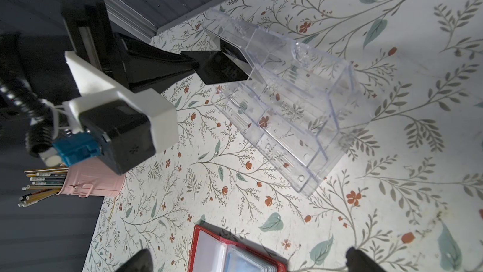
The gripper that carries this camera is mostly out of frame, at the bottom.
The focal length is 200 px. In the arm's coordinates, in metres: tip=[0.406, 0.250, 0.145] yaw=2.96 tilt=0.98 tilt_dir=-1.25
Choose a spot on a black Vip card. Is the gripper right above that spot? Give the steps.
Black Vip card: at (220, 66)
Where the gripper would land: (333, 244)
Error right in the picture ≈ -0.070 m
Error up in the picture ≈ 0.167 m
Picture right, in the arm's axes = (cos(yaw), sin(yaw)) = (cos(2.96), sin(2.96)) = (-0.984, 0.181)
Picture up, in the arm's axes = (-sin(yaw), cos(yaw)) = (-0.181, -0.984)
Move = error right × picture right + error up × picture up = -0.070 × (-0.984, 0.181) + 0.167 × (-0.181, -0.984) = (0.039, -0.177) m
New position = tip + move = (0.406, 0.250) + (0.039, -0.177) = (0.445, 0.073) m
Distance to move = √(0.039² + (-0.177)²) = 0.181 m
Lined up (within 0.02 m)? 0.181 ≥ 0.02, so no
